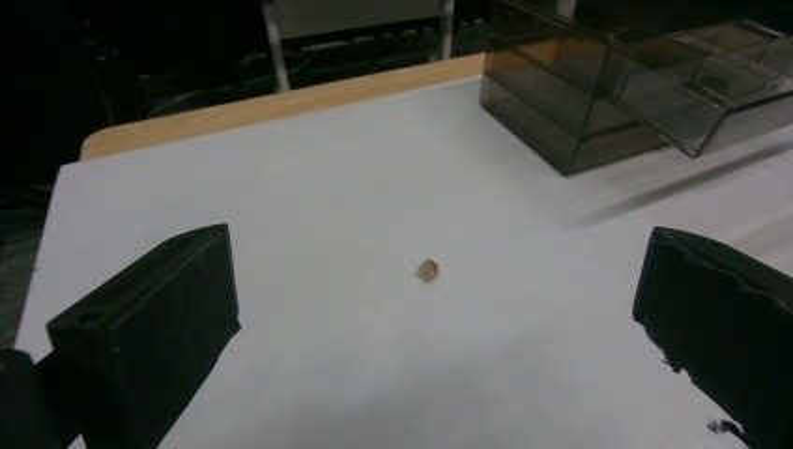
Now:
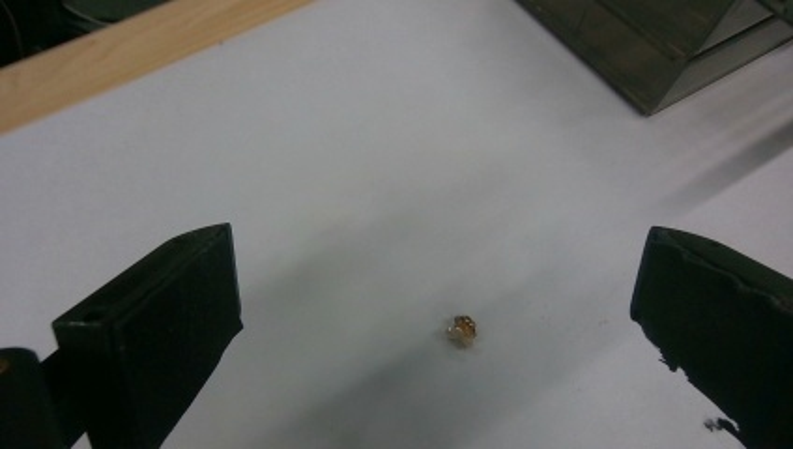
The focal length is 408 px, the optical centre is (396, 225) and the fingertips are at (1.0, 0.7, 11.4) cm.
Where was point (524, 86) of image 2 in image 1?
[488, 156]
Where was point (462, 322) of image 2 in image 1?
[429, 264]
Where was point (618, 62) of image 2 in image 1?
[553, 149]
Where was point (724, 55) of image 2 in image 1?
[609, 141]
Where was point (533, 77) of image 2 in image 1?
[495, 152]
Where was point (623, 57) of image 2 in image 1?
[557, 145]
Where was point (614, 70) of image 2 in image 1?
[550, 153]
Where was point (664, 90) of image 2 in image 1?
[573, 159]
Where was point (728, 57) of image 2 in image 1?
[614, 145]
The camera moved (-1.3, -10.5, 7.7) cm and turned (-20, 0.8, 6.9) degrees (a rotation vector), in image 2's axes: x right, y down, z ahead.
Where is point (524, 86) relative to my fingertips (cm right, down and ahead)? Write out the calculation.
In image 1: (488, 156)
Lens distortion: small
Without the rotation = (488, 156) rotated by (20, -0.8, -6.9) degrees = (475, -18)
Parallax in y = -18 − 86 = -104 px
Pixels from centre = -18 − 225 = -243 px
Depth = (focal length × move down − pixels from centre × move ahead) / parallax = (408 × (-10.5) − (-243) × 7.7) / (-104) = (-4284 − (-1871.1)) / (-104) = -2412.9 / (-104) = 23.2 cm
Right of the camera = (x − centre x) × depth / focal length = (524 − 396) × 23.2 / 408 = 7.3 cm
Down from the camera = (y − centre y) × depth / focal length = (86 − 225) × 23.2 / 408 = -7.9 cm
From the fingertips = (right, down, depth) − fingertips = (7.3, -7.9, 23.2) − (1.0, 0.7, 11.4) = (6.3, -8.6, 11.8) cm
Between the fingers? no
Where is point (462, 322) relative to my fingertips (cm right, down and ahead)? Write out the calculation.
In image 1: (429, 264)
Lens distortion: small
Without the rotation = (429, 264) rotated by (20, -0.8, -6.9) degrees = (420, 115)
Parallax in y = 115 − 322 = -207 px
Pixels from centre = 115 − 225 = -110 px
Depth = (focal length × move down − pixels from centre × move ahead) / parallax = (408 × (-10.5) − (-110) × 7.7) / (-207) = (-4284 − (-847)) / (-207) = -3437 / (-207) = 16.6 cm
Right of the camera = (x − centre x) × depth / focal length = (462 − 396) × 16.6 / 408 = 2.7 cm
Down from the camera = (y − centre y) × depth / focal length = (322 − 225) × 16.6 / 408 = 3.9 cm
From the fingertips = (right, down, depth) − fingertips = (2.7, 3.9, 16.6) − (1.0, 0.7, 11.4) = (1.7, 3.2, 5.2) cm
Between the fingers? no
